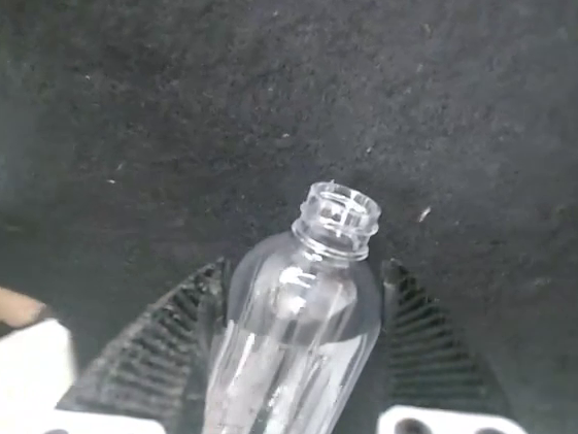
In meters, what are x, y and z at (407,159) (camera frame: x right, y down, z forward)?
(0.033, -0.016, 0.132)

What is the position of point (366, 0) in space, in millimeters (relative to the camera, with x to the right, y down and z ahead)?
(20, -55, 119)

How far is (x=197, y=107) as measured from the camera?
0.433 feet

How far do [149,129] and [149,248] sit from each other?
38 mm

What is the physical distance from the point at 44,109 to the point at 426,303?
119 mm

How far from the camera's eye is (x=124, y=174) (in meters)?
0.141

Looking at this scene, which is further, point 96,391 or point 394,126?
point 394,126

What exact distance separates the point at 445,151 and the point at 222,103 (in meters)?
0.063

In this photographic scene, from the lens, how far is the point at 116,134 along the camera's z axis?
0.449 feet

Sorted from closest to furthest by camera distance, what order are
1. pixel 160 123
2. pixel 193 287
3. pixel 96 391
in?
1. pixel 96 391
2. pixel 193 287
3. pixel 160 123

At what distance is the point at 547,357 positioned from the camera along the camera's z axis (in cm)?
14.8

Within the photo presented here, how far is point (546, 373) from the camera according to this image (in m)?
0.150

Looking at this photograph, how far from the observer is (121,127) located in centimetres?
13.6

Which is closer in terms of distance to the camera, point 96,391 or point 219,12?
point 96,391

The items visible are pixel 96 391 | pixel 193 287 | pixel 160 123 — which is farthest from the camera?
pixel 160 123

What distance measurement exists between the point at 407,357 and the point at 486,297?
6.0 centimetres

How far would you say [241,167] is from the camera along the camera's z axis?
13.7cm

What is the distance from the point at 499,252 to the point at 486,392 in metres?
0.061

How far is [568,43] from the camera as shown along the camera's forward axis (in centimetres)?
11.8

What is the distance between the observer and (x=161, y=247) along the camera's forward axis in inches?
5.84

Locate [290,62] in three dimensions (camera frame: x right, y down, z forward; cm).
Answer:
(0.0, -4.2, 12.6)

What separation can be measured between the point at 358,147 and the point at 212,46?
4.8 cm
